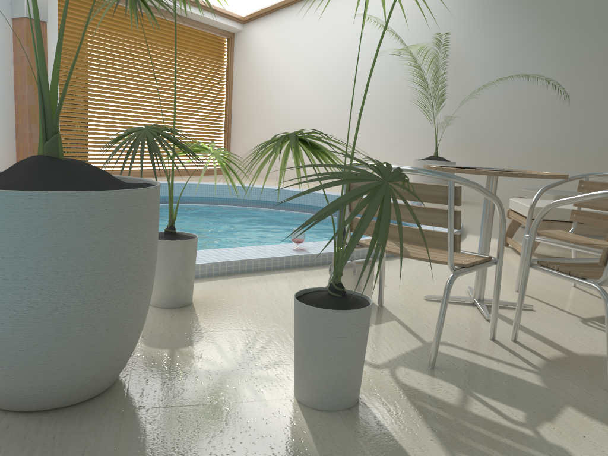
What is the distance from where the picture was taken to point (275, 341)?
7.00 feet

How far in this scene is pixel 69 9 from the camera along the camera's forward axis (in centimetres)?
817

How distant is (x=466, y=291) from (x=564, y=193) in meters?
3.00

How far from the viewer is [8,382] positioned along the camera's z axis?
1.40 m

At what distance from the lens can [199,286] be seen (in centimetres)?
285

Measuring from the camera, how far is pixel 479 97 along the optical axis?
8815 millimetres

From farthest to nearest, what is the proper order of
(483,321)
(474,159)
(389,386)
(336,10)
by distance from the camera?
1. (336,10)
2. (474,159)
3. (483,321)
4. (389,386)

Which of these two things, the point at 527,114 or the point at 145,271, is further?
the point at 527,114

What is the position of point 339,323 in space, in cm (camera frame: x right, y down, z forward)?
(10, 28, 153)

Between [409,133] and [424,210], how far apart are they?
778 centimetres

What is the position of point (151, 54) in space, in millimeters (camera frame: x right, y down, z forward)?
(-2788, -3169, 9640)

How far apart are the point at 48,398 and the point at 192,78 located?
9.91 m

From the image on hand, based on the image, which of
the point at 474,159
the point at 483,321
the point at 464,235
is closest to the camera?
the point at 483,321

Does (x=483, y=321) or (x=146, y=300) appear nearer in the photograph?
(x=146, y=300)

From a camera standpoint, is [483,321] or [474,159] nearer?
[483,321]

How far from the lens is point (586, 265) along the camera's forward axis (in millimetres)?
2225

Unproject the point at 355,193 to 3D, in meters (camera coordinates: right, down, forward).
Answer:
(0.12, -0.08, 1.23)

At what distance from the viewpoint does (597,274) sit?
205cm

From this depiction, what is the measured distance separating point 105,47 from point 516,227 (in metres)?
7.27

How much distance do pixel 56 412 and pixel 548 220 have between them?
357 centimetres

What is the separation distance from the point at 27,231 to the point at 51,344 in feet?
1.01

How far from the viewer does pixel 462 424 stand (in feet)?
5.14

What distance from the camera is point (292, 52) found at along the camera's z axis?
10530 mm
